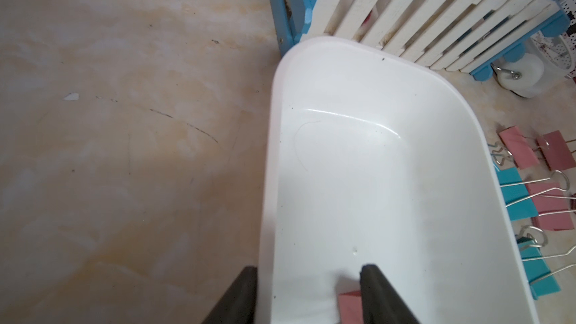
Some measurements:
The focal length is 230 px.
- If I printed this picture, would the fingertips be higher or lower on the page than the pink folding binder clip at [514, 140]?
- Lower
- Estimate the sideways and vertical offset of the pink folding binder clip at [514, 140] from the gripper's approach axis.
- 26.8 centimeters right, then 3.2 centimeters down
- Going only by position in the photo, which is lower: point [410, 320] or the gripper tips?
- Point [410, 320]
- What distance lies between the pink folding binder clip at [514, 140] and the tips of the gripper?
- About 33.8 centimeters
